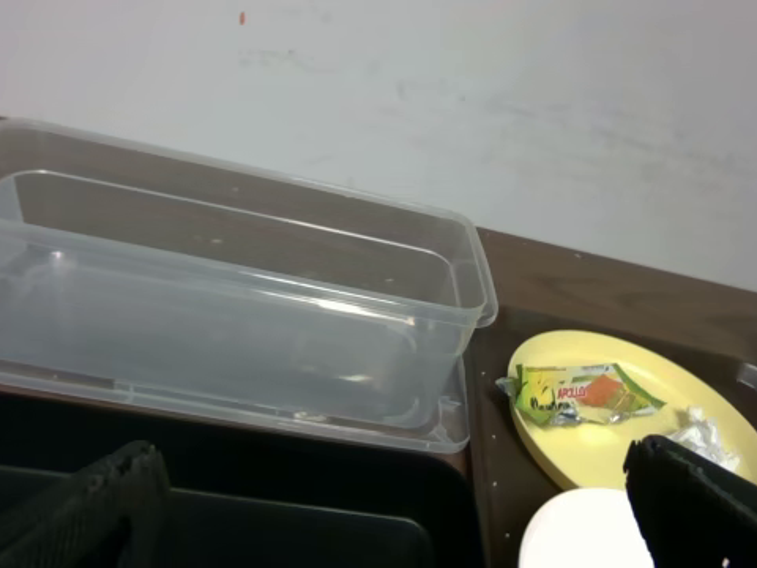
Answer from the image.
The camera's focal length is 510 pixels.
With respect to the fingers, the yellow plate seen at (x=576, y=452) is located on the right.
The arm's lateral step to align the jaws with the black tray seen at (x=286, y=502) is 0.054 m to the left.
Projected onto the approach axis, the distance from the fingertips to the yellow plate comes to 0.180 m.
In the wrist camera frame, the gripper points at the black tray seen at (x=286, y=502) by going down.
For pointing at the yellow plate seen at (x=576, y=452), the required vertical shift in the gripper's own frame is down.
